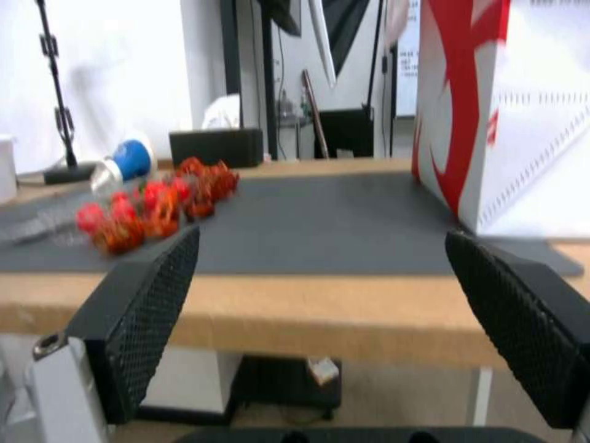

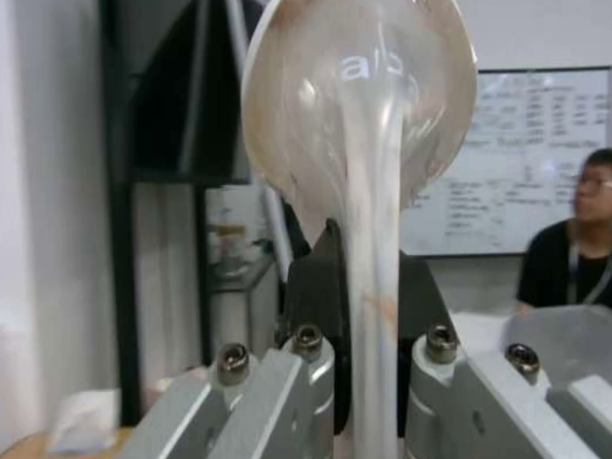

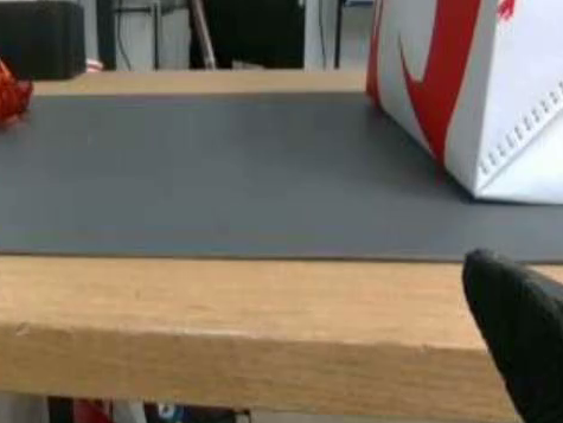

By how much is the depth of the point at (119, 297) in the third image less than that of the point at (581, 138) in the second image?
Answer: 215cm
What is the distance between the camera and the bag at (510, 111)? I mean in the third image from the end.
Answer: 26cm
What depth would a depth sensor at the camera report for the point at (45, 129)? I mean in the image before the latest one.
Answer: 73cm
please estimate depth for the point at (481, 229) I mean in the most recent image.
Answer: 27cm
